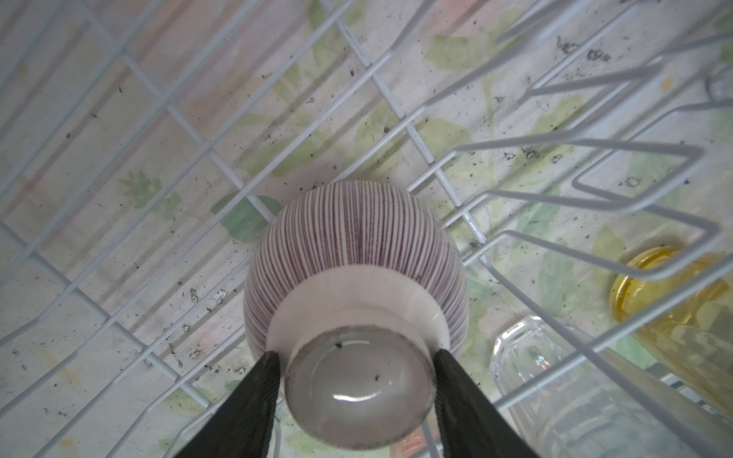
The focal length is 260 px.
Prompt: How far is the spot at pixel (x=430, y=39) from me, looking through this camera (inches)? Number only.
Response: 5.3

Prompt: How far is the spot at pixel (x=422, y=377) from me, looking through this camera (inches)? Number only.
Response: 3.2

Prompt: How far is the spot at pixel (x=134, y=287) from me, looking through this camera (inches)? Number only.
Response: 6.5

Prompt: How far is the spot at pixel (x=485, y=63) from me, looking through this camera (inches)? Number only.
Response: 5.4

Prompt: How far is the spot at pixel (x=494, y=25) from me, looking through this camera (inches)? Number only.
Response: 5.3

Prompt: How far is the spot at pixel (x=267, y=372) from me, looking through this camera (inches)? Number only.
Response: 3.3

